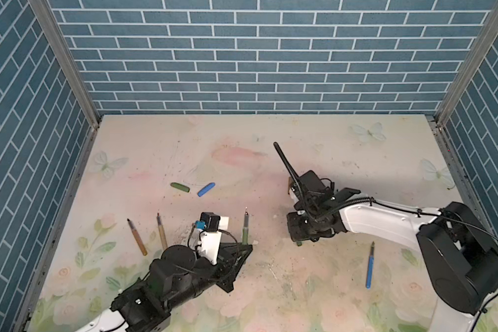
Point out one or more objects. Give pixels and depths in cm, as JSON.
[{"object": "blue pen cap", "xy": [208, 187], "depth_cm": 105.1}]
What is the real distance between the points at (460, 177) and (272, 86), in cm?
65.8
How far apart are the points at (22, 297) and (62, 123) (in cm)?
47.8
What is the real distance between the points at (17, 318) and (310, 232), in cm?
72.6
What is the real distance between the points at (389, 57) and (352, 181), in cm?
38.6
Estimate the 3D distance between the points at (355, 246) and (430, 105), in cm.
60.5
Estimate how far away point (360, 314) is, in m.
0.840
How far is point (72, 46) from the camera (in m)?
1.057
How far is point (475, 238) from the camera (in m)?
0.511
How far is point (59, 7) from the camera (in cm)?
96.6
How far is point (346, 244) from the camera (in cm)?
94.9
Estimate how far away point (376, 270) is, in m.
0.912
